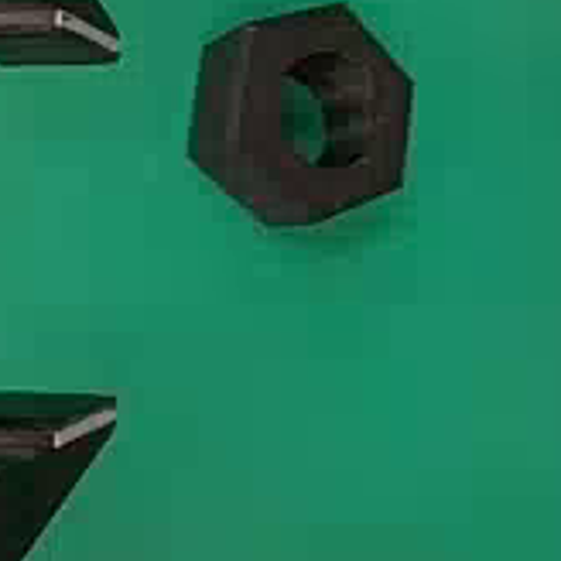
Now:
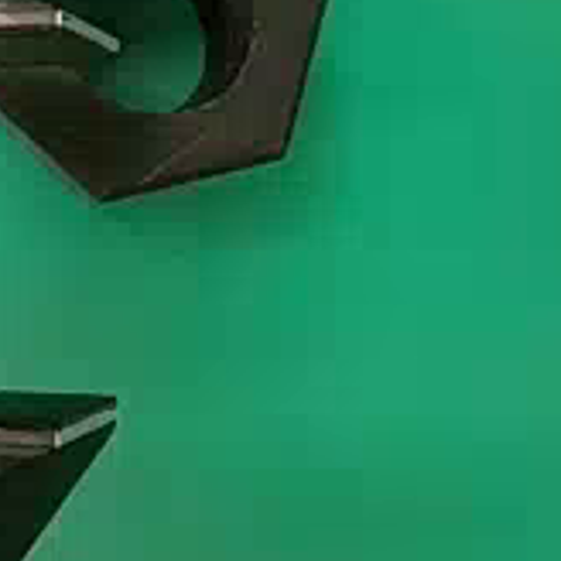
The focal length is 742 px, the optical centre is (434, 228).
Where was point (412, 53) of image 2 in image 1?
[441, 109]
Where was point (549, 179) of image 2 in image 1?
[534, 183]
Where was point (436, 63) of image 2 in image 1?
[456, 113]
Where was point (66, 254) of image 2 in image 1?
[261, 264]
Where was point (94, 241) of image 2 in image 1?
[275, 253]
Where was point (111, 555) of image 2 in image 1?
[304, 457]
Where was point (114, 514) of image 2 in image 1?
[303, 430]
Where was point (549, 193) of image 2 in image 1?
[535, 192]
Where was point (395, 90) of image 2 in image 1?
[434, 135]
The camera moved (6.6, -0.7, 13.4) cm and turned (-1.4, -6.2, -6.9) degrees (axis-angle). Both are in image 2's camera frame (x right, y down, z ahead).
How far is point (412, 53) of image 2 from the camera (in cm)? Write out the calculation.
In image 1: (441, 109)
Lens distortion: small
Corrected for the turn = (441, 109) rotated by (1.4, 6.2, 6.9) degrees = (537, 96)
Shift in x = 537 - 412 = 125 px
Pixels from centre = 537 - 434 = 103 px
Depth = (focal length * move right - pixels from centre * move ahead) / shift = (742 * 6.6 - 103 * 13.4) / 125 = (4897.2 - 1380.2) / 125 = 3517 / 125 = 28.1 cm
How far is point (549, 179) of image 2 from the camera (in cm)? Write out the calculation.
In image 1: (534, 183)
Lens distortion: small
Corrected for the turn = (534, 183) rotated by (1.4, 6.2, 6.9) degrees = (623, 181)
Shift in x = 623 - 549 = 74 px
Pixels from centre = 623 - 434 = 189 px
Depth = (focal length * move right - pixels from centre * move ahead) / shift = (742 * 6.6 - 189 * 13.4) / 74 = (4897.2 - 2532.6) / 74 = 2364.6 / 74 = 32.0 cm
